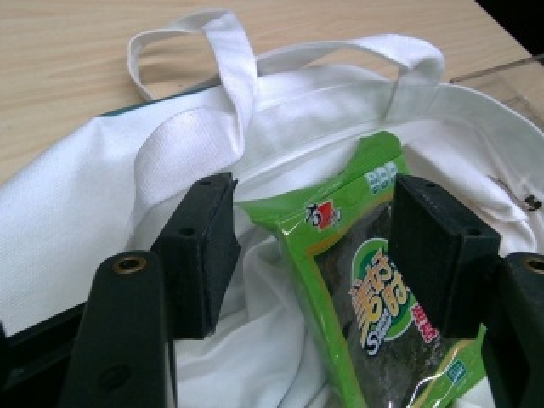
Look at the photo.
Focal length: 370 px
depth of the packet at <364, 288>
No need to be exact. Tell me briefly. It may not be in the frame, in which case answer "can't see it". Around 174 mm.
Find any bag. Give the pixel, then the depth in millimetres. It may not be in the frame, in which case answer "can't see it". <58, 230>, 139 mm
